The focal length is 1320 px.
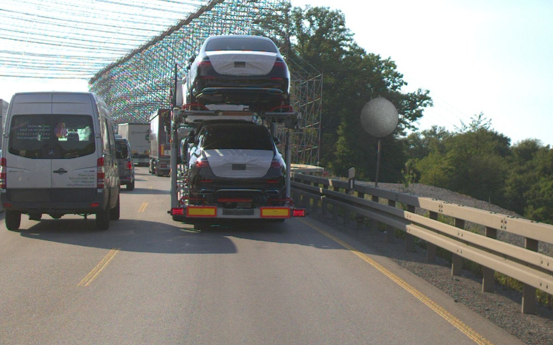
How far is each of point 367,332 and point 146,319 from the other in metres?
2.05

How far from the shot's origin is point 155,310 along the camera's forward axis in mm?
12591

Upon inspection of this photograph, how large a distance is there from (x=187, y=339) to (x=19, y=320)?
6.17 ft

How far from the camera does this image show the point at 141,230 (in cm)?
2484

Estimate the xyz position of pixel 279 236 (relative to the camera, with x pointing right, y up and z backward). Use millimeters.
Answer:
(49, -1127, -23350)

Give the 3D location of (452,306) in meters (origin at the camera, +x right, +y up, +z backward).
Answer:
(1.79, -1.35, -13.42)

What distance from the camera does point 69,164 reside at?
2374cm

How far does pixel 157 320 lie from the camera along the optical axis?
11.9 meters

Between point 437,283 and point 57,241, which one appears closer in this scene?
point 437,283

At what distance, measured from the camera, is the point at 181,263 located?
1786cm

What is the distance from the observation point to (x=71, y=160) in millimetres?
23731

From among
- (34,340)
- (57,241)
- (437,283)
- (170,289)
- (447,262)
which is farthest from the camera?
(57,241)

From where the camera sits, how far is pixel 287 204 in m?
24.7

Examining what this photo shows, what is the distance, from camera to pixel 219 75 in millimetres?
24050

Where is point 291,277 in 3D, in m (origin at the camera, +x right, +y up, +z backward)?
(0.19, -1.28, -16.18)

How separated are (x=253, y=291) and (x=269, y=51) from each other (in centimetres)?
1032

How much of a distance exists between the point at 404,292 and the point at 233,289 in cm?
190

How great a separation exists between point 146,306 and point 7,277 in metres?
3.34

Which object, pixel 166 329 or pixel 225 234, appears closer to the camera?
pixel 166 329

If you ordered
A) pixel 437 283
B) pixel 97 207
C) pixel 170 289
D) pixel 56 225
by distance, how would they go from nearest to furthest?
pixel 170 289 < pixel 437 283 < pixel 97 207 < pixel 56 225

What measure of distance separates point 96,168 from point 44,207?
117 cm

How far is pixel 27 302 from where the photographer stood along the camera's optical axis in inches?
520

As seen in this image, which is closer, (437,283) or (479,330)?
(479,330)
